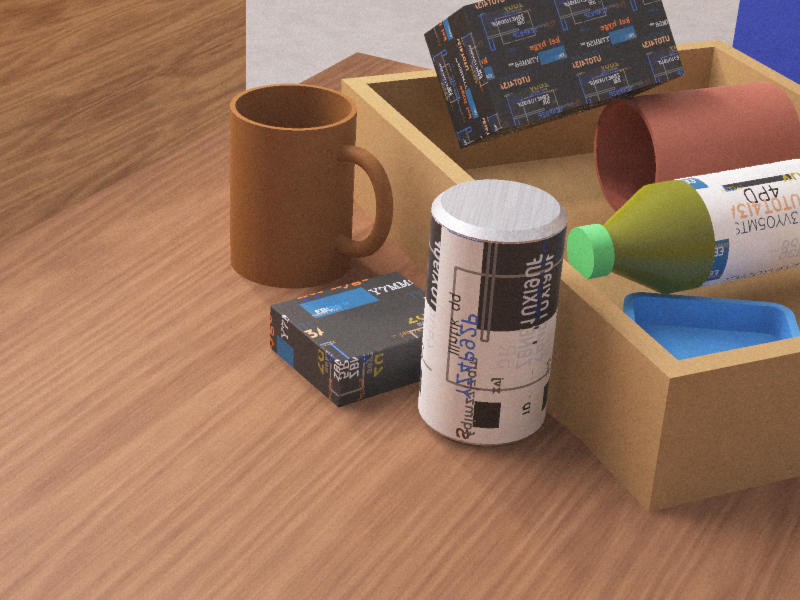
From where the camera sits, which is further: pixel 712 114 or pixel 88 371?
pixel 712 114

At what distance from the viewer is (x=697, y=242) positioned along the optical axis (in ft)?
2.766

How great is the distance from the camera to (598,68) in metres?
0.936

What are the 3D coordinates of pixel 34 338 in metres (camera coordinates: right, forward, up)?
(-0.202, 0.838, -0.021)

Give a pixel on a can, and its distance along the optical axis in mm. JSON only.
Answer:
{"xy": [490, 311], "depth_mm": 725}

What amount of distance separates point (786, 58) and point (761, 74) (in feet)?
6.152

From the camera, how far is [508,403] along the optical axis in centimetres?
75.1

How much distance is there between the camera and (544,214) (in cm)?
72.6

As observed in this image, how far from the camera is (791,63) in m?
2.850

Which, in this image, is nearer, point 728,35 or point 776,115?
point 776,115

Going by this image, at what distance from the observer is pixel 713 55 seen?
1.109 meters

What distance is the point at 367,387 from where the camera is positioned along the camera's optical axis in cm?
79.7

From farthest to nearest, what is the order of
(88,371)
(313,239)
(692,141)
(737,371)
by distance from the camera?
(692,141), (313,239), (88,371), (737,371)

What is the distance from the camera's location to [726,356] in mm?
710

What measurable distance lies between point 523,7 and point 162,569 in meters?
0.429

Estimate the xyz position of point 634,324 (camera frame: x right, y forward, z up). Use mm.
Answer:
(113, 732, -12)

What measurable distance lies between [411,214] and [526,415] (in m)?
0.213

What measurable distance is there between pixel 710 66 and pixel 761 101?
0.441 ft

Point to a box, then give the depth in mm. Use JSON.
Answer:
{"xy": [546, 60], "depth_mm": 925}
